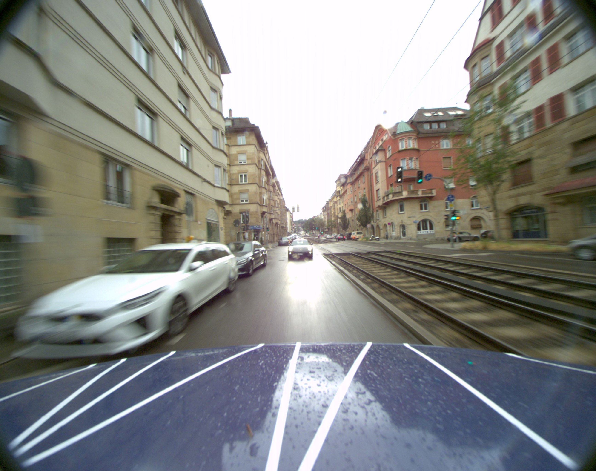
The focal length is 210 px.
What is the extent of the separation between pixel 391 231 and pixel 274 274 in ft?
111

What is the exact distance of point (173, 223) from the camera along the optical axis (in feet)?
35.5

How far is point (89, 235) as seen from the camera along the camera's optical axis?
21.6 feet

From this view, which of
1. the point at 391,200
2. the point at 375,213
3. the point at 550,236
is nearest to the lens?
the point at 550,236

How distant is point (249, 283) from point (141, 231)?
5.23m

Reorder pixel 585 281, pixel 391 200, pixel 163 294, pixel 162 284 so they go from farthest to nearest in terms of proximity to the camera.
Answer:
pixel 391 200 > pixel 585 281 > pixel 162 284 > pixel 163 294

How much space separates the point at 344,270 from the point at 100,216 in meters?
9.47

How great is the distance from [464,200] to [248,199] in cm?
3515

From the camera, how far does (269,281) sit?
25.9 ft

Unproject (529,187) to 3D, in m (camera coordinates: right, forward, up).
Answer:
(16.21, 14.75, 3.52)

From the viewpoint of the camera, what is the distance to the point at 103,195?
287 inches

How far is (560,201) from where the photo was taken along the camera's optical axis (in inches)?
498

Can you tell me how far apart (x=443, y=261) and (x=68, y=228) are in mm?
15241

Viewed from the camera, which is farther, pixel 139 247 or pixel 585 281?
pixel 139 247

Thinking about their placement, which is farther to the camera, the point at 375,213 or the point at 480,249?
the point at 375,213

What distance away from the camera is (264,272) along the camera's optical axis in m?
10.1

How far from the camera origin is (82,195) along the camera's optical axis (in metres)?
6.42

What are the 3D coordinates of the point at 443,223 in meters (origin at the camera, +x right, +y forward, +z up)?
(23.39, 33.86, 2.30)

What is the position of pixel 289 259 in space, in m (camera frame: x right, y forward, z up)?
(-0.67, 14.91, -1.51)

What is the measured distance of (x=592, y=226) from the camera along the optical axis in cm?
1194

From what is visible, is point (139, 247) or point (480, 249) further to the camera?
point (480, 249)

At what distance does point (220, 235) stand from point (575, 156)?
2218 cm

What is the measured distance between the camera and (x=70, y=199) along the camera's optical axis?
606 cm
